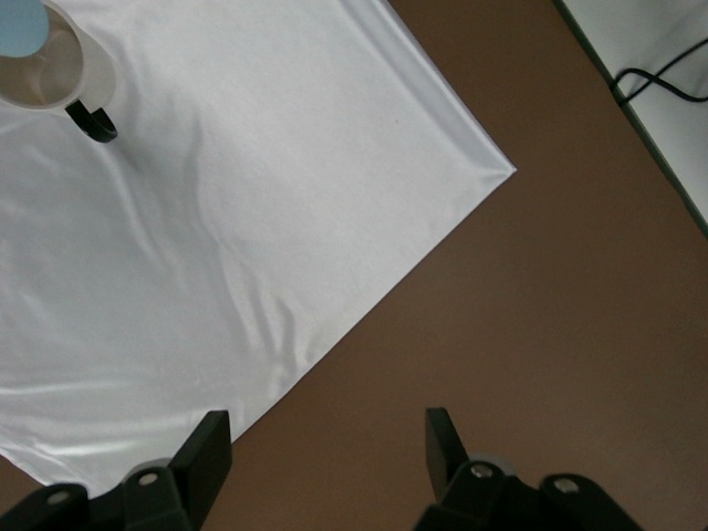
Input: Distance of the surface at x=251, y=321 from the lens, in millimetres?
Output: 537 mm
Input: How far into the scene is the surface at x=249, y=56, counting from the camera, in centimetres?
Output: 47.8 cm
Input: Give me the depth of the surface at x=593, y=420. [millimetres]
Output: 663 mm
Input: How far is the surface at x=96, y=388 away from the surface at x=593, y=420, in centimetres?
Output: 70.8 cm
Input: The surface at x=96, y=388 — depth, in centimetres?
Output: 51.8 cm
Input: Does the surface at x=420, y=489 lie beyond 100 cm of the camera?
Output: no
